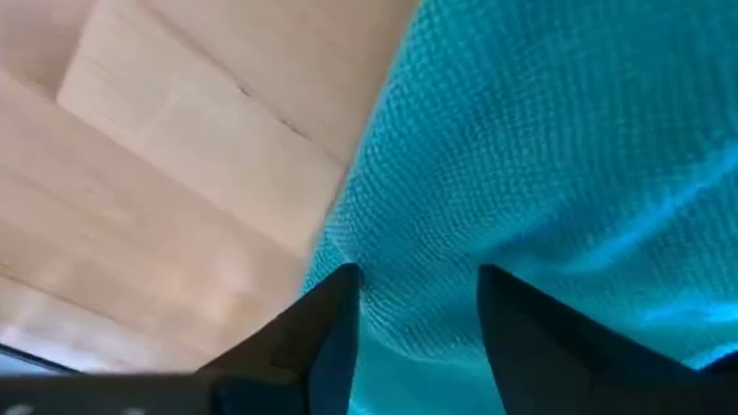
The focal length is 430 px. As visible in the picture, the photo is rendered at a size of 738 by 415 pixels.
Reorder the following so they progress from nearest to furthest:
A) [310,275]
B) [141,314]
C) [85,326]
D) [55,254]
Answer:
1. [310,275]
2. [55,254]
3. [141,314]
4. [85,326]

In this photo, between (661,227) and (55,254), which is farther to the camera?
(55,254)

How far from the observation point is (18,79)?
0.106 metres

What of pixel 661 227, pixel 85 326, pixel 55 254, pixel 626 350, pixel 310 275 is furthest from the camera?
pixel 85 326

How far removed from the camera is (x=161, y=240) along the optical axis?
15.5 cm

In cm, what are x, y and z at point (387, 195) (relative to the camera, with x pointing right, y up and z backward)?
(0.4, 0.3, -9.8)

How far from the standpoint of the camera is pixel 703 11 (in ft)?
0.202

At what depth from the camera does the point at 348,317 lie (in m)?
0.082

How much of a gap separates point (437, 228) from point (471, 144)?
2.3cm

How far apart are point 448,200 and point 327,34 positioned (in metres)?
0.043

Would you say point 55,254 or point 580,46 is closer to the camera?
point 580,46

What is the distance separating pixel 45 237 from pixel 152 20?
13.1 cm

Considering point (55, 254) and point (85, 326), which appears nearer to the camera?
point (55, 254)

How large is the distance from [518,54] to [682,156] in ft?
0.116

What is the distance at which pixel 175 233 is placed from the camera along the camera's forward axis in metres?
0.150

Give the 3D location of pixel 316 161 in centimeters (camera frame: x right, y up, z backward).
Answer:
(-1.3, 1.2, -10.8)

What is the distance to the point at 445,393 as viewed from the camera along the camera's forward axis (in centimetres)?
14.5

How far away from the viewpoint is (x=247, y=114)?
0.101 m

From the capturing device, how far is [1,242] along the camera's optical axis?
18.3cm

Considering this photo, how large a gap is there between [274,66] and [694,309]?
11.0 centimetres

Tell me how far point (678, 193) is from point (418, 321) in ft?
0.224

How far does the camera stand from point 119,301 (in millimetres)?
214

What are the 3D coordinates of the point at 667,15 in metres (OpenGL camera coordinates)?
(0.046, 0.030, -0.063)
